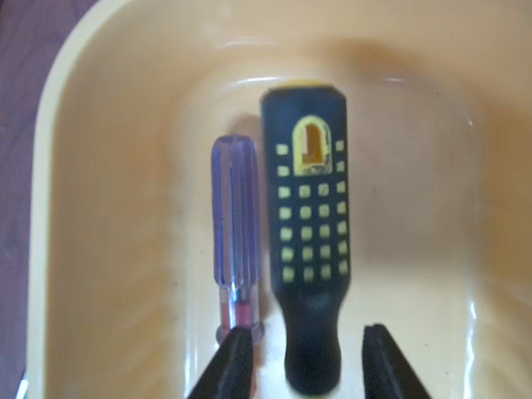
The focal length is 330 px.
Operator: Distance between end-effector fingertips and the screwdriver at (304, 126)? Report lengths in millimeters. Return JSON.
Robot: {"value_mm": 60}
